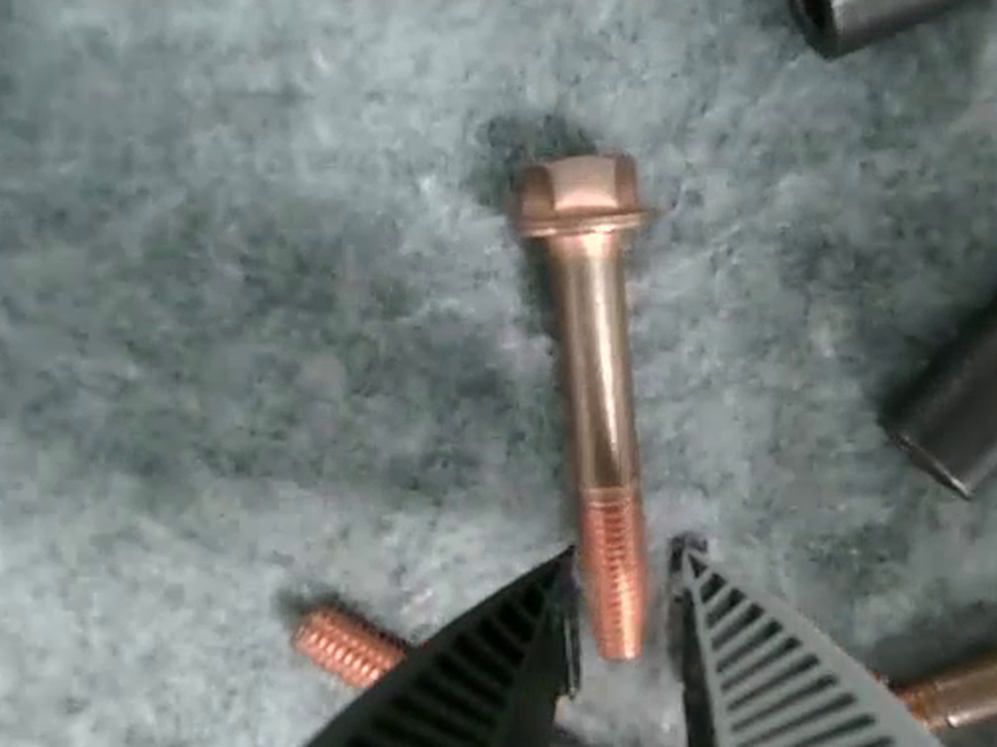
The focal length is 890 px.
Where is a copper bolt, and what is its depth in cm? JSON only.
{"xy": [580, 204], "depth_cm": 11.3}
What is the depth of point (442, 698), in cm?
10.0
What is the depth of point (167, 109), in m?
0.120
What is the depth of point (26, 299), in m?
0.124
